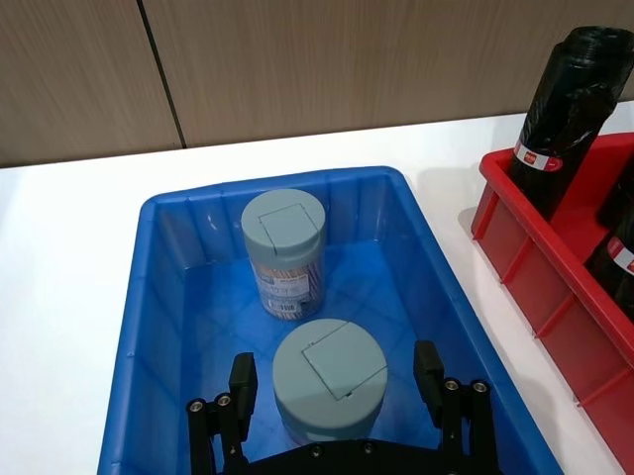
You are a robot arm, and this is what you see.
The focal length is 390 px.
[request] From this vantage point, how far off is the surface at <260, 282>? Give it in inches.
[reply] 9.6
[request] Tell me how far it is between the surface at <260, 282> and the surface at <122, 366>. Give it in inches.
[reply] 3.6
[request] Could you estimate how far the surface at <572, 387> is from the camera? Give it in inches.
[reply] 9.4
